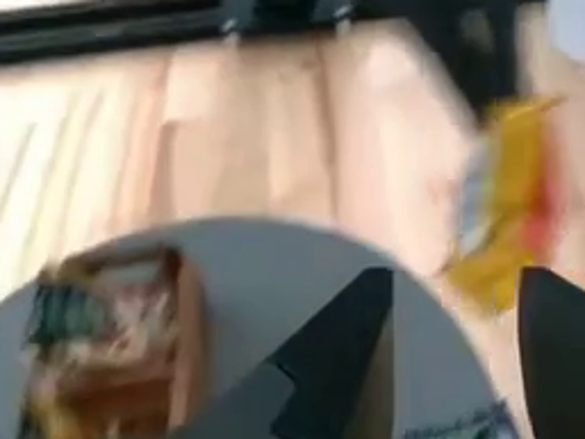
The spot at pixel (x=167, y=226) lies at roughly 56.4 cm from the camera.
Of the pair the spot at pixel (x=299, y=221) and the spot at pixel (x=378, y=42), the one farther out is the spot at pixel (x=378, y=42).
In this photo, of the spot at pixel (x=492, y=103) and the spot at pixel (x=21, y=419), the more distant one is the spot at pixel (x=21, y=419).
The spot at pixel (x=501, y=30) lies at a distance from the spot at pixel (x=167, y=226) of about 41.6 cm.
